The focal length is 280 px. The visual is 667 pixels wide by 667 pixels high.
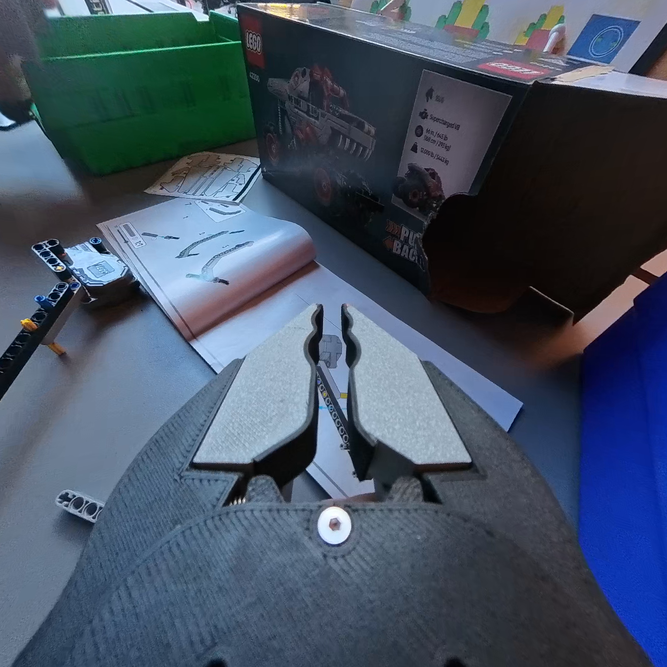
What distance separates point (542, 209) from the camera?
8.07 inches

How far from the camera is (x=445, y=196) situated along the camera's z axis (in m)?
0.183

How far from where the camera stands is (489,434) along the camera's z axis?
71 millimetres

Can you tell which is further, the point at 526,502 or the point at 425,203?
the point at 425,203

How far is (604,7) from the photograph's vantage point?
0.649ft

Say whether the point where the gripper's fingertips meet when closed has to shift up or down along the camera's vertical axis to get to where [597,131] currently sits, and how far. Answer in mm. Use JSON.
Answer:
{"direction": "up", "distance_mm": 96}

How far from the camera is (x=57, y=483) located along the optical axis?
148 mm

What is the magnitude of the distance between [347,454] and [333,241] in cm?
20.2

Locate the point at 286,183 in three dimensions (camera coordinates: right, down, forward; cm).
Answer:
(-5.3, -16.9, 31.5)

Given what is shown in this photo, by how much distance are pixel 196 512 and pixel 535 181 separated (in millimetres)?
257

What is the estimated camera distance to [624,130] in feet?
0.489

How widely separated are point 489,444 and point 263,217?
0.278 metres

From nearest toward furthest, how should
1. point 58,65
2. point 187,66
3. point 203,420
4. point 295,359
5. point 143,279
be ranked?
point 203,420, point 295,359, point 143,279, point 58,65, point 187,66

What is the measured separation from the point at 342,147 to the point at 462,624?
268 mm

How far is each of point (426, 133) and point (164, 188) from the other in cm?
29.8

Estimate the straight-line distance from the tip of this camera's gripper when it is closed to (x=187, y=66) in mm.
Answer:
362

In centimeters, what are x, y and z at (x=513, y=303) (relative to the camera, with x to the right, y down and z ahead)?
(15.6, -2.6, 24.2)

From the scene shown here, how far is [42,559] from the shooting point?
13.1 cm

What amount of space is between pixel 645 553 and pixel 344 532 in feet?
0.456

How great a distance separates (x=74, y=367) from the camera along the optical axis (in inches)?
7.40

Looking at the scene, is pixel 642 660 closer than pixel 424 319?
Yes

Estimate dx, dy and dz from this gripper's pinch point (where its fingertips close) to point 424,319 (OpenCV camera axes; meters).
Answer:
(0.074, 0.003, 0.074)

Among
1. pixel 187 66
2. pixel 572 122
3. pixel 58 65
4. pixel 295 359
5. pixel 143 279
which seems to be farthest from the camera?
pixel 187 66

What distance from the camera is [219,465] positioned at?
2.50 inches

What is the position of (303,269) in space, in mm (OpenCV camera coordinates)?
(-26, -57, 249)

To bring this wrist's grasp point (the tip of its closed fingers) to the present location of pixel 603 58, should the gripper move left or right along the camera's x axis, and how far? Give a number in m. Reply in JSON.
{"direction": "right", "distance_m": 0.196}

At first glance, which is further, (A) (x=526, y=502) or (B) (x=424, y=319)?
(B) (x=424, y=319)
